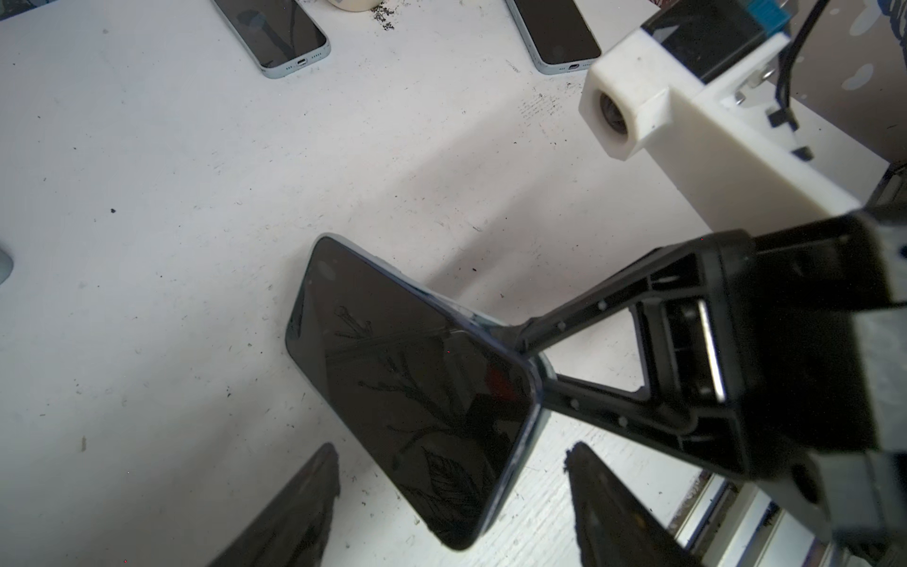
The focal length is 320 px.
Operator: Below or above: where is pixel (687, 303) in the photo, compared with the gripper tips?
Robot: Above
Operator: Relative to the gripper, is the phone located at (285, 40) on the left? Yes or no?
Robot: Yes
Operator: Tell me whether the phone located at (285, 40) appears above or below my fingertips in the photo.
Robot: Above
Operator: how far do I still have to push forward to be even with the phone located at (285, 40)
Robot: 32.9 cm
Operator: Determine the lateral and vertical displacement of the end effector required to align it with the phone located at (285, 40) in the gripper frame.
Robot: Left: 16.4 cm / up: 14.3 cm
